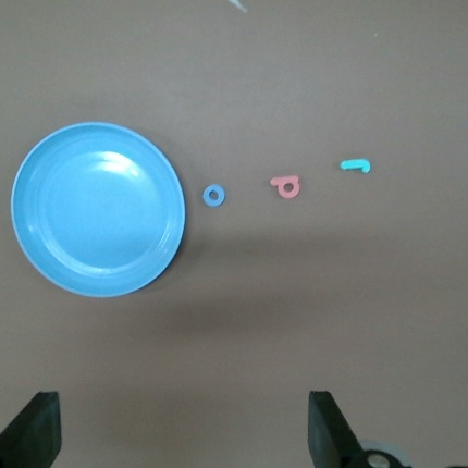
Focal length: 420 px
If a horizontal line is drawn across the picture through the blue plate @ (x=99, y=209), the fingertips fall below it.
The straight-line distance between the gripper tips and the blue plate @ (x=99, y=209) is 36 centimetres.
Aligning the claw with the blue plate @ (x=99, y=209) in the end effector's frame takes 12 centimetres to the left and 7 centimetres up.
